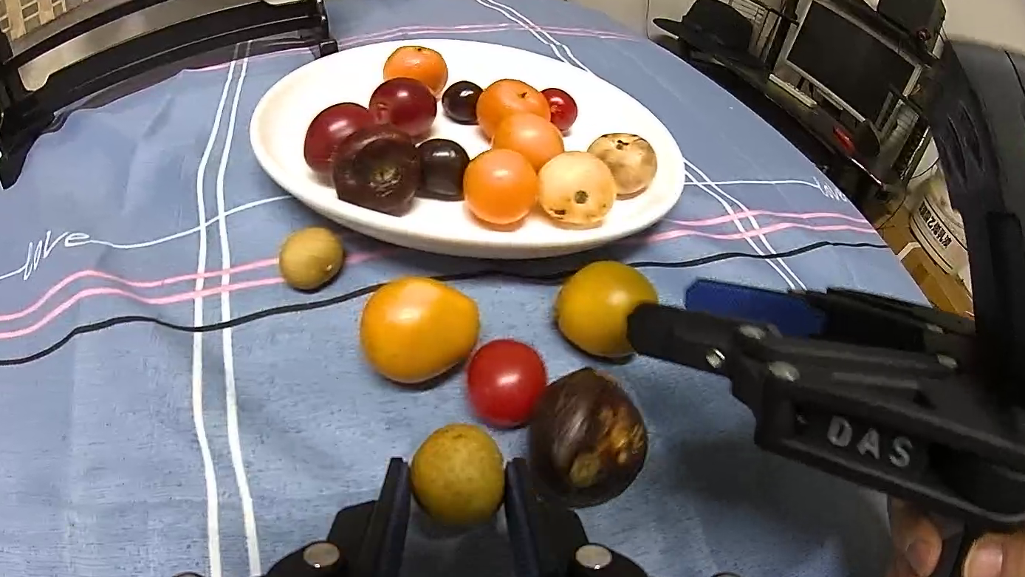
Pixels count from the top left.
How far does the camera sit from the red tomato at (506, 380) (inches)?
5.8
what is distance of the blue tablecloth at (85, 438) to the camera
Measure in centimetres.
13.4
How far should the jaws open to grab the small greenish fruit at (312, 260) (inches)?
1.1
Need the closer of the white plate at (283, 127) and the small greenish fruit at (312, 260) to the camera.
small greenish fruit
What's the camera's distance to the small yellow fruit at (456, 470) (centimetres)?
11.0
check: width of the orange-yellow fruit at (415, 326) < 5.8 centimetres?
yes
